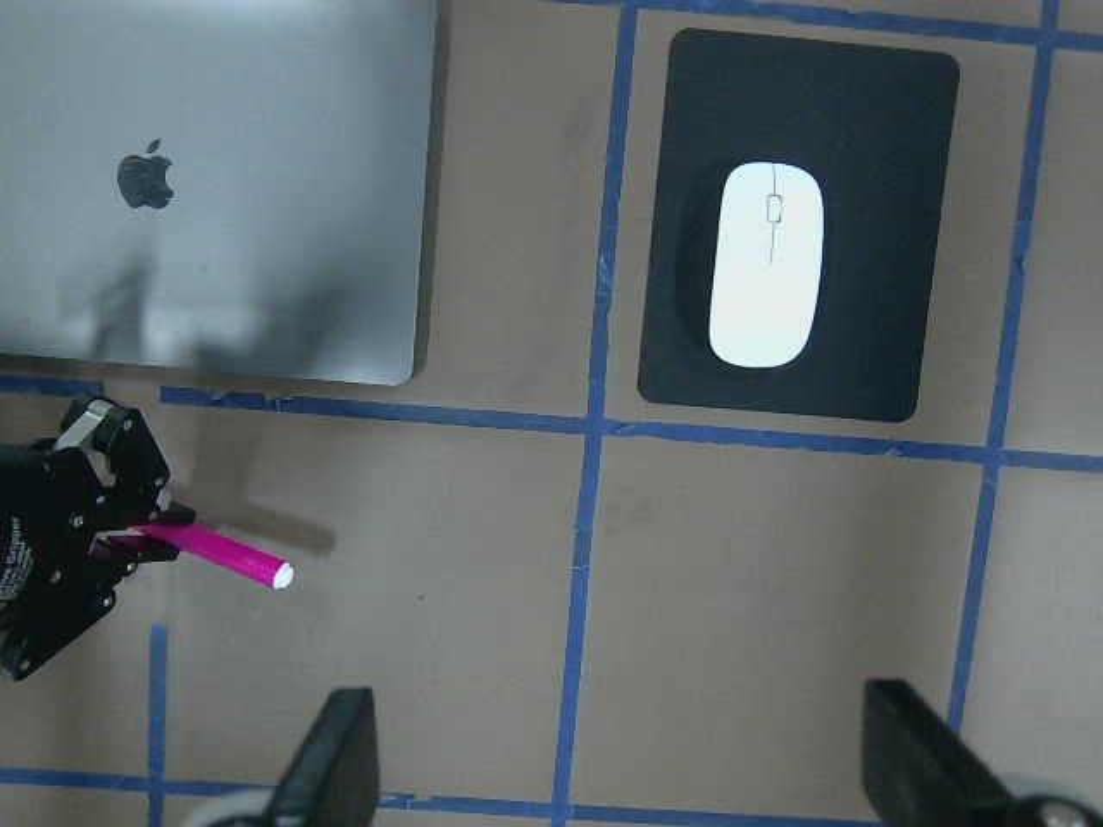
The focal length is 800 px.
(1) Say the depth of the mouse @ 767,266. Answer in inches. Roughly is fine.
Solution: 17 inches.
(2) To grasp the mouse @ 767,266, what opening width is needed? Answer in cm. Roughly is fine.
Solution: 6 centimetres.
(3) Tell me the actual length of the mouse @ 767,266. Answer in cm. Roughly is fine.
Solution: 11 centimetres.
